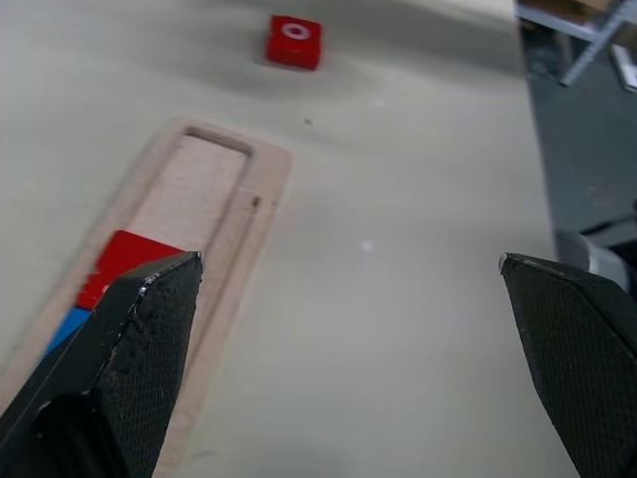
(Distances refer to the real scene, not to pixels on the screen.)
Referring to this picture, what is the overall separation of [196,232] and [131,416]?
4.48 inches

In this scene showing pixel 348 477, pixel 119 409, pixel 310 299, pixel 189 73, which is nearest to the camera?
pixel 119 409

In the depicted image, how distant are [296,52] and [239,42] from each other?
0.032m

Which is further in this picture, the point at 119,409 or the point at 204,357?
the point at 204,357

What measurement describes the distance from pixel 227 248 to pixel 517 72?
23.8 cm

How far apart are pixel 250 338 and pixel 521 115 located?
21.6 centimetres

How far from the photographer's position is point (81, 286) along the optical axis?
150 mm

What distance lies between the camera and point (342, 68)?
0.813 feet

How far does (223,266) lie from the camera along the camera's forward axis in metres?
0.168

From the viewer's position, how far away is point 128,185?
17.6 cm

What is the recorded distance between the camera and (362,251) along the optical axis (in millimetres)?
188

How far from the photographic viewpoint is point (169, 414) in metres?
0.080

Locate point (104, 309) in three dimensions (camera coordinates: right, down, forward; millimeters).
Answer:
(-34, 11, 68)

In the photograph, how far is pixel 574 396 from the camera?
7.5cm

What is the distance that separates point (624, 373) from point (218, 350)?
0.396ft

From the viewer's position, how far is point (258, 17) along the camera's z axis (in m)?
0.252

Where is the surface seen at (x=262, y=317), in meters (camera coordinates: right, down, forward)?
(-0.021, 0.029, 0.163)

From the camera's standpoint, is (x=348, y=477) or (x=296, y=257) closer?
(x=348, y=477)

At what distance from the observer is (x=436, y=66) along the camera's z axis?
0.889 feet

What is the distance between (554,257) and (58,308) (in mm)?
212

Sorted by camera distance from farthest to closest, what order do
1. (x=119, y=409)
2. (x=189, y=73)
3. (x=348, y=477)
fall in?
(x=189, y=73) > (x=348, y=477) > (x=119, y=409)

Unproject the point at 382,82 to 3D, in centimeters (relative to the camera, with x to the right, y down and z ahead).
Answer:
(3.6, -9.0, 25.0)

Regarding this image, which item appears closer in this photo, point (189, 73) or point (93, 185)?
point (93, 185)
